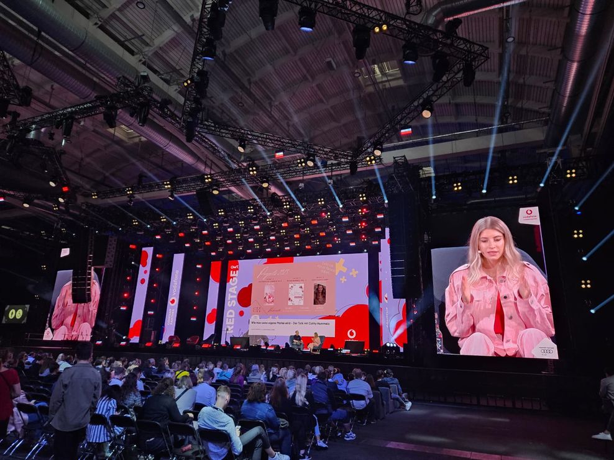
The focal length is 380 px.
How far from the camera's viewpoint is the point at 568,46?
22.5 feet

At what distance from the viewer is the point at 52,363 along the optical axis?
7.82m

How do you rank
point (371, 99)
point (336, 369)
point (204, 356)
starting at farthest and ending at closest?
point (204, 356)
point (371, 99)
point (336, 369)

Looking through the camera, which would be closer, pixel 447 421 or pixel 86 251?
pixel 447 421

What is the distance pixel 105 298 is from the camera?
1767 centimetres

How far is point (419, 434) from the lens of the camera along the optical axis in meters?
6.57

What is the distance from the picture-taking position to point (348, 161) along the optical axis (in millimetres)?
11125

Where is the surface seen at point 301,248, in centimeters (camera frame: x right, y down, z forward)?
(-27, 82, 1739)

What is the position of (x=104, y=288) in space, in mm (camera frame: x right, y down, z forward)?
(-9410, 2709, 17750)

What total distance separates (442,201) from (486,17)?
733cm

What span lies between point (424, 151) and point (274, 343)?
32.2ft

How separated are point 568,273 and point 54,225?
65.5ft

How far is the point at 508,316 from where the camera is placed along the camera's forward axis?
10.7m

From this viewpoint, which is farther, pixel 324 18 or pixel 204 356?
pixel 204 356

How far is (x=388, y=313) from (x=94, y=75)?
39.6 feet

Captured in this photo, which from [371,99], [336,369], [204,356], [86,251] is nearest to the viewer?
[336,369]

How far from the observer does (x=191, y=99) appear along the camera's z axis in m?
8.34

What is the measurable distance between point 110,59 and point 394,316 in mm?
12118

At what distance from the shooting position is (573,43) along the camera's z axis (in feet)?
21.9

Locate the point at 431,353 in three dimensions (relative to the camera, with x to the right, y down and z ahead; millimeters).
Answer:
(3871, 3842, 11891)

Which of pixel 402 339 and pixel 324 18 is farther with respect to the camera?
pixel 402 339

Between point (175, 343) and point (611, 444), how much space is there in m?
14.4

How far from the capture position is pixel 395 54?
9852 mm
